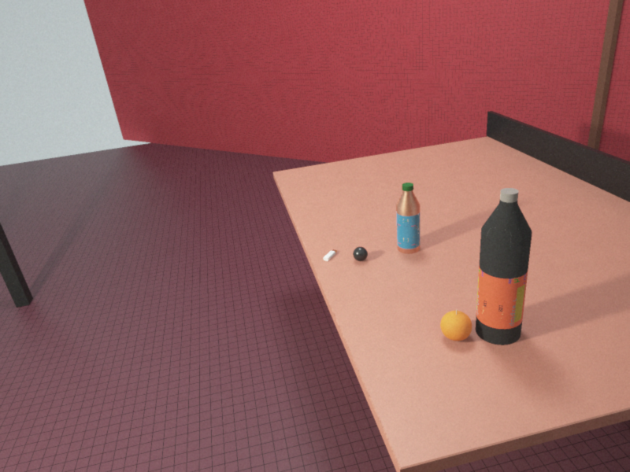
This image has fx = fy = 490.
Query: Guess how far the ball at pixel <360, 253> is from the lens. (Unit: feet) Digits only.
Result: 4.2
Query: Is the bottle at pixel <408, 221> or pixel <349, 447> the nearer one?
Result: bottle at pixel <408, 221>
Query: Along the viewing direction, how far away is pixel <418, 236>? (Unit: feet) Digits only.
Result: 4.3
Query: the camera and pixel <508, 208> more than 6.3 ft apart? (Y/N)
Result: N
